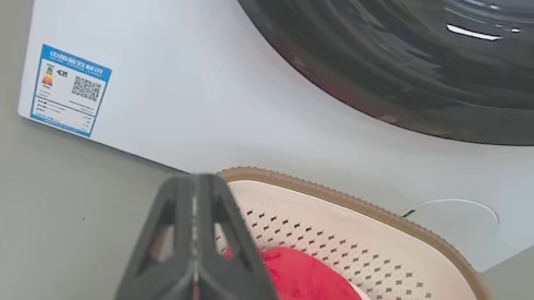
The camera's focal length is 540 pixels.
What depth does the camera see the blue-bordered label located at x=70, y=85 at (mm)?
545mm.
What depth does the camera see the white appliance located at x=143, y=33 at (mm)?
486mm.
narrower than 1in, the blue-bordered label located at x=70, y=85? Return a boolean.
False
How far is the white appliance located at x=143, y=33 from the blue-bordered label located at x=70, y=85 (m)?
0.107m.
